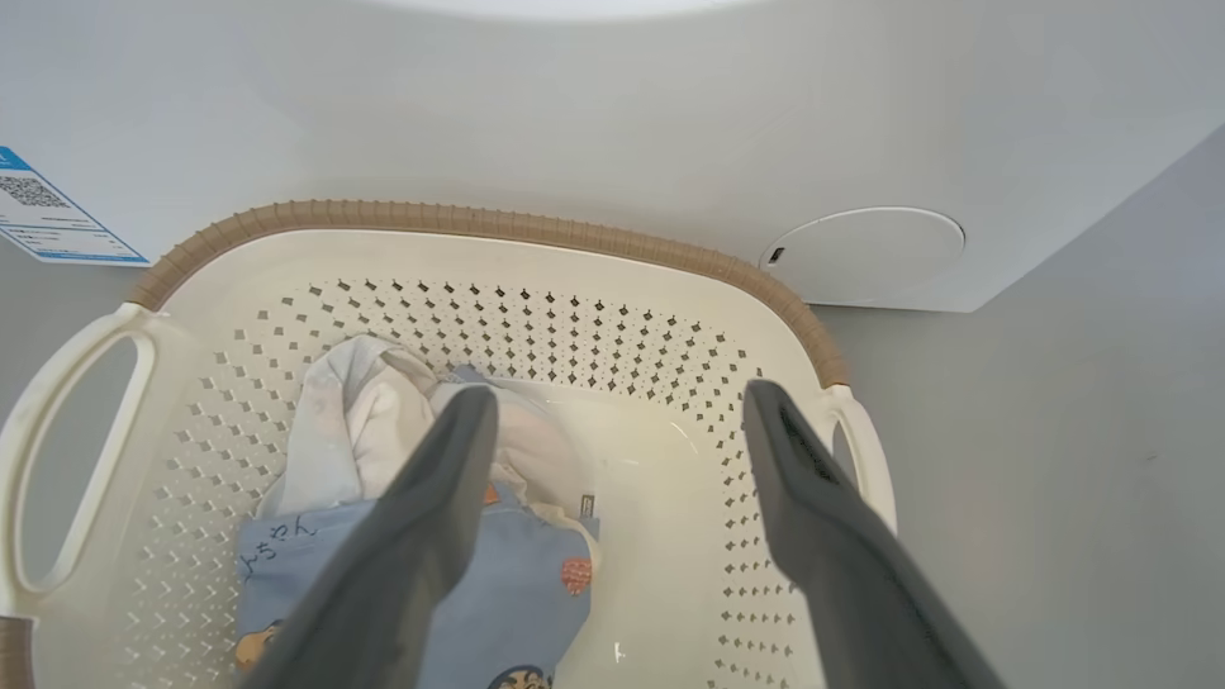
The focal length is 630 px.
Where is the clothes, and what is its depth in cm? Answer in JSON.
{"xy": [511, 600], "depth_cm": 27.6}
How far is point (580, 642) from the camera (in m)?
0.322
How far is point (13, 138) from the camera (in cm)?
24.0
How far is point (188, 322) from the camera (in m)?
0.243
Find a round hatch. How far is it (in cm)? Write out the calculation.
Location: (868, 250)
Endpoints: (760, 257), (960, 257)
Size in the image = 960 - 760 = 200 px
Actual size ≈ 10.9 cm
Depth = focal length · actual size / size in the image = 630 · 10.9 / 200 = 34.3 cm
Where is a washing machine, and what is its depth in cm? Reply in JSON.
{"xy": [588, 104], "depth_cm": 23.0}
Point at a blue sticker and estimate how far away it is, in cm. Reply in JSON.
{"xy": [12, 200], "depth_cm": 28.0}
